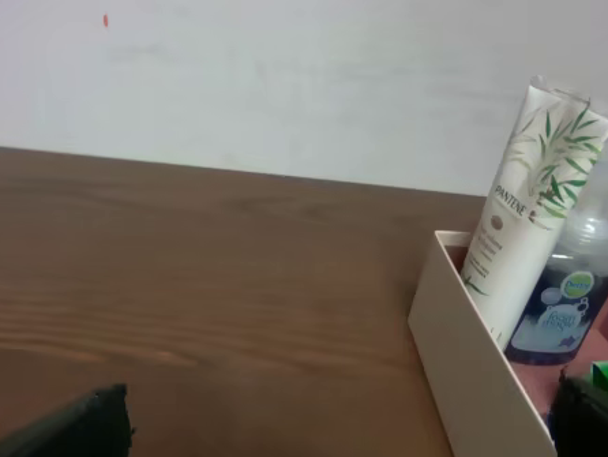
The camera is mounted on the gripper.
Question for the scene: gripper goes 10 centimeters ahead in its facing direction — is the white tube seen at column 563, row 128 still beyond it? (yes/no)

yes

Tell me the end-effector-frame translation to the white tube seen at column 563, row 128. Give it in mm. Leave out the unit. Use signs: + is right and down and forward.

[130, -23, 179]

